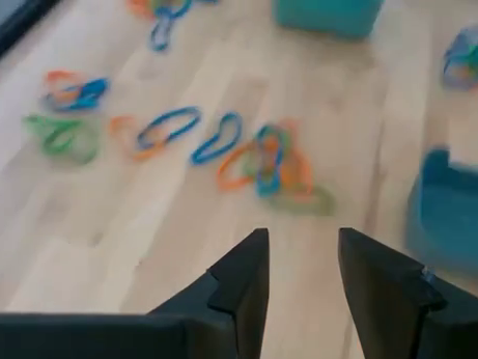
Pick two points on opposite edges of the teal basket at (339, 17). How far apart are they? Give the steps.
Physical span ≈ 13.0 cm
Edges: (276, 19), (374, 19)
Span in the image = 374 − 276 = 98 px
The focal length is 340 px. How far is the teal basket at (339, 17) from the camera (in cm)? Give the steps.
Distance = focal length × physical span / span in the image = 340 × 13.0 / 98 = 45.1 cm
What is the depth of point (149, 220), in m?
0.322
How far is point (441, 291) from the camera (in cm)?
6.6
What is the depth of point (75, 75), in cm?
41.9
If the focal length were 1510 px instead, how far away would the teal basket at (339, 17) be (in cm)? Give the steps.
Distance = focal length × physical span / span in the image = 1510 × 13.0 / 98 = 200.3 cm
